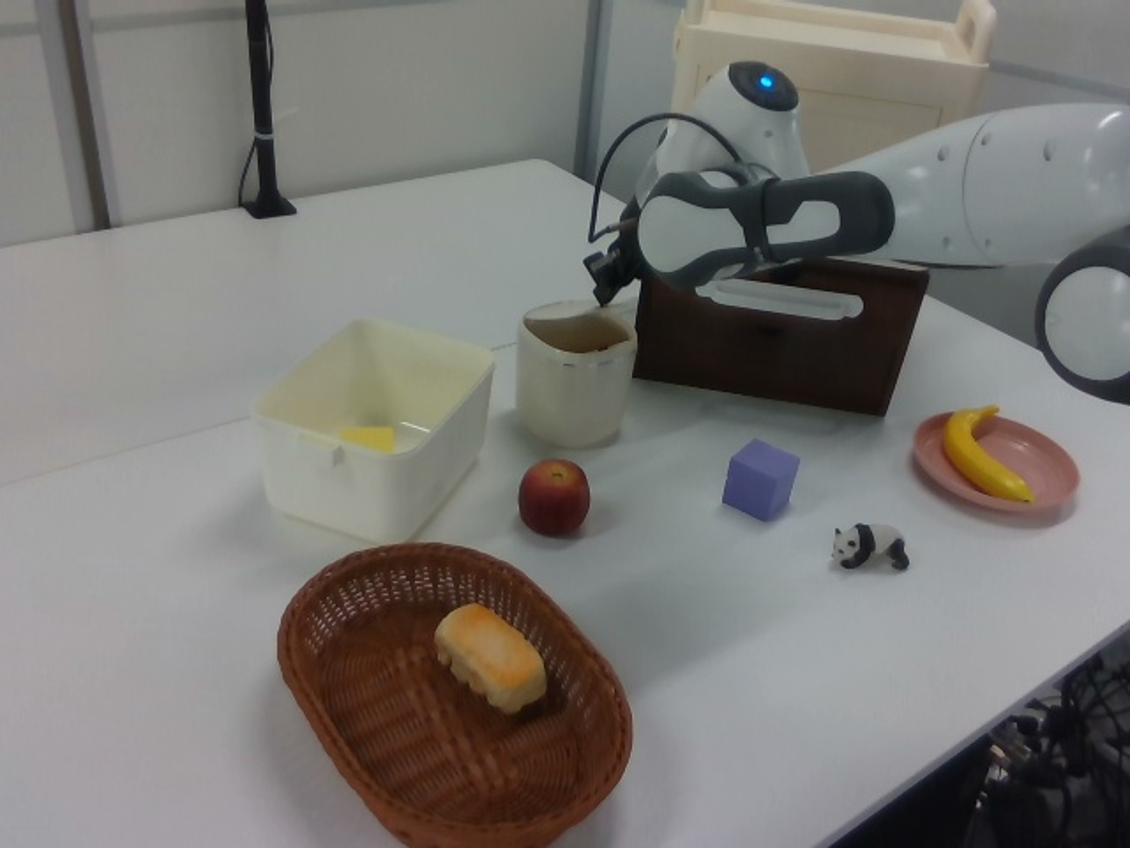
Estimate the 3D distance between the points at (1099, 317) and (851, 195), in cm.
22.1
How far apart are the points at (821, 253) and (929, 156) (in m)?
0.103
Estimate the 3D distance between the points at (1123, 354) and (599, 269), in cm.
61.4
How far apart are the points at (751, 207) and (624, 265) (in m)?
0.321
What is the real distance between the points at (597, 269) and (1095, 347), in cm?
59.8
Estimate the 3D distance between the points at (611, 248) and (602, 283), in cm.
4.7
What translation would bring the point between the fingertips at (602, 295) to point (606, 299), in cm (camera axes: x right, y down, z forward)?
0.4, 0.6, -1.5
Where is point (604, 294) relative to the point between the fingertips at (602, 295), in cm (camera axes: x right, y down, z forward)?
0.1, 0.1, -2.1
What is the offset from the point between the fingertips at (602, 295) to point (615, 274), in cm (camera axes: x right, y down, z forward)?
1.2, -1.6, -6.0
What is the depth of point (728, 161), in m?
0.982
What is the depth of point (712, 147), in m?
0.976
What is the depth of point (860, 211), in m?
0.787
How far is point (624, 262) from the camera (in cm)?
115.4
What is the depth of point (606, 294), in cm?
123.4
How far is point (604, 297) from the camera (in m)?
1.239
